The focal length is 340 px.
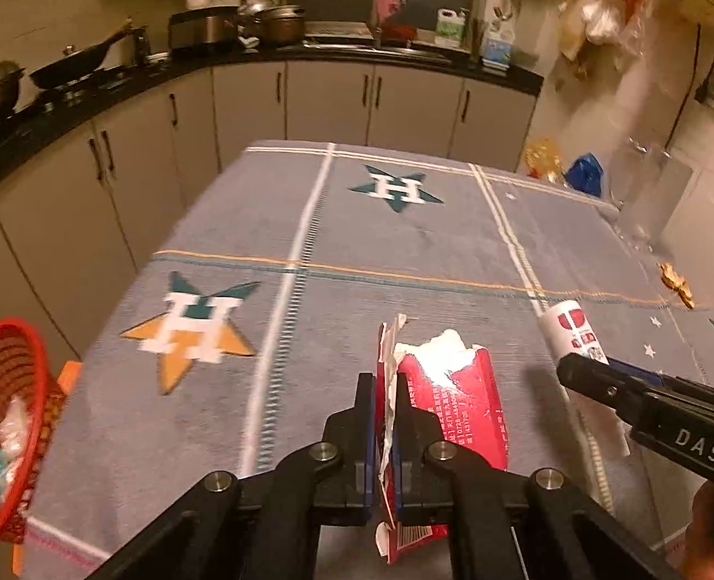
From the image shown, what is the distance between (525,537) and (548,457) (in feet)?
0.466

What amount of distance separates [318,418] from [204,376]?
75 millimetres

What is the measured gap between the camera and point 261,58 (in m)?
1.150

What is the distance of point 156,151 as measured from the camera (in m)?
0.984

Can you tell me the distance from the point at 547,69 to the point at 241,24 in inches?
59.16

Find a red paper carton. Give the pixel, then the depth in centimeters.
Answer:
(463, 404), 12.7 centimeters

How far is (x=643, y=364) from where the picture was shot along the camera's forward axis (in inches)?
8.56

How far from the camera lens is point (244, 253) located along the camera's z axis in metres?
0.276

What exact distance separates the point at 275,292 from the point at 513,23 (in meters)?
1.847

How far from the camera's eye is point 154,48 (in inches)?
44.76

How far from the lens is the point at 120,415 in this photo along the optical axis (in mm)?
159

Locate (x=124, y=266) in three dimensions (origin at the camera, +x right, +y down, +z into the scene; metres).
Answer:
(-0.768, -0.077, 0.931)

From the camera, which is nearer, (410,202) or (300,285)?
(300,285)

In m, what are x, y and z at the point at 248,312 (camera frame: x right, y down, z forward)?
(-0.076, 0.015, 0.229)

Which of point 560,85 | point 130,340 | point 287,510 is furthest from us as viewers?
point 560,85

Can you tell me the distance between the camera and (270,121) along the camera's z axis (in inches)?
53.06

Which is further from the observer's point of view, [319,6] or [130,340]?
[319,6]

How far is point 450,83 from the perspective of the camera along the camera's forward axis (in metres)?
1.161

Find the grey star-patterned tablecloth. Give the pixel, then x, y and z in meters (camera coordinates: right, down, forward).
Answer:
(330,258), at (-0.022, -0.026, 0.280)
